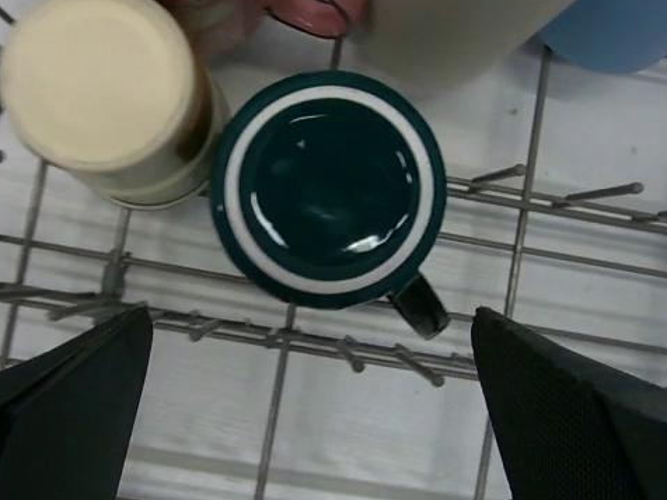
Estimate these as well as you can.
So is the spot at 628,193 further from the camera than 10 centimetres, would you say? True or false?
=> True
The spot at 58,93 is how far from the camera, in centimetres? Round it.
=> About 17 centimetres.
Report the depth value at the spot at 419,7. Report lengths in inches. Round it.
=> Estimated at 8 inches.
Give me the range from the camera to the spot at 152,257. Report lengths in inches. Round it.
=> I'd estimate 12 inches.
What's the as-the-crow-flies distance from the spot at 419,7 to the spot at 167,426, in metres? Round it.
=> The distance is about 0.25 metres.
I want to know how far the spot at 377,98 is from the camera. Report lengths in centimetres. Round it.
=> Depth: 18 centimetres.
